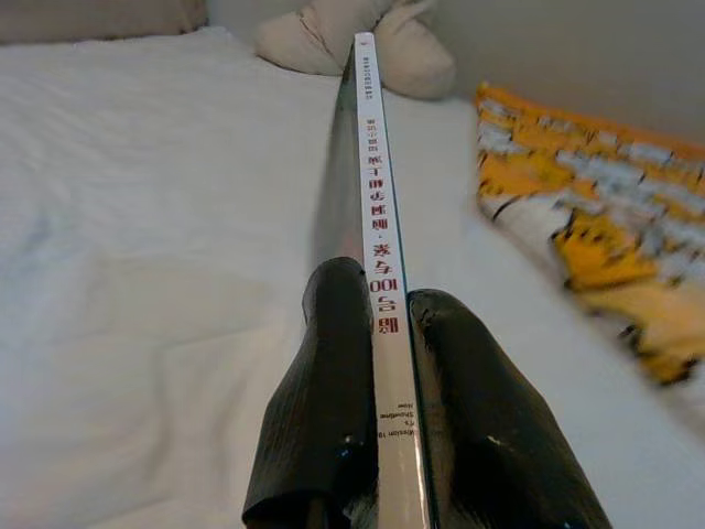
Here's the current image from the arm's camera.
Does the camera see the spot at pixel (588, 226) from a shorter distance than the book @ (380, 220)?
No
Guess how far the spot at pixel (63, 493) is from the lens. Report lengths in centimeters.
20.2 cm
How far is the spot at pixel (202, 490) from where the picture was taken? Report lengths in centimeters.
21.4 cm
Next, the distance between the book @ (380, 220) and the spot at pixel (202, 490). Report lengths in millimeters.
177 mm
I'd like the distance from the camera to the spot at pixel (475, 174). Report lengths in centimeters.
65.3 cm
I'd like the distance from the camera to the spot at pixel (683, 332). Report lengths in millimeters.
349 mm
